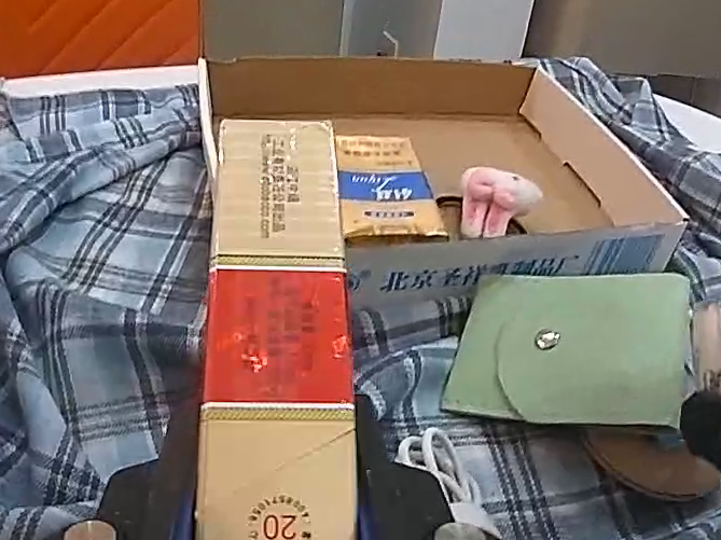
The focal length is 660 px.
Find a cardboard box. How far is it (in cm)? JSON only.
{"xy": [276, 483], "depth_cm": 8.7}
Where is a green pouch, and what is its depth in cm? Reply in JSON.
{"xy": [545, 347], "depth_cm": 24.0}
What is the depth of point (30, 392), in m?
0.219
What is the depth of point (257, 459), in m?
0.089
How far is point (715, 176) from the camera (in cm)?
34.8
